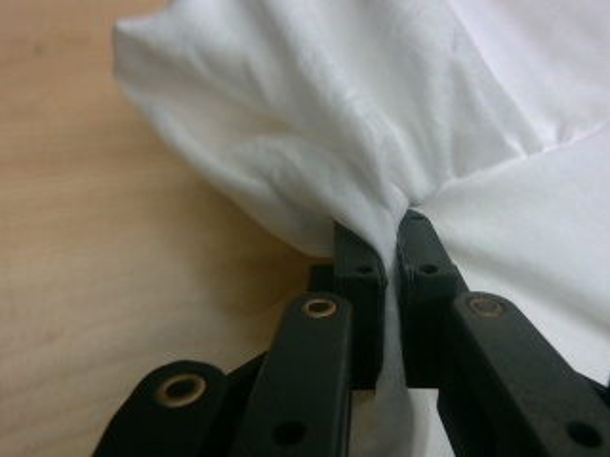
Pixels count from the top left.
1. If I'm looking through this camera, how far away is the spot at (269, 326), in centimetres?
Roughly 15.7cm.
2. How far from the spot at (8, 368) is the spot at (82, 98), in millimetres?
roughly 119mm
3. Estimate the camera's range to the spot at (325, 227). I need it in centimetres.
It's about 11.4cm away.
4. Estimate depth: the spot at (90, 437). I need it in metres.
Somewhere near 0.130m.
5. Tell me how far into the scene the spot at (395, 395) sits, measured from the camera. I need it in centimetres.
Around 8.6cm.
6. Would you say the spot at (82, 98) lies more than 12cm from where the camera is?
yes
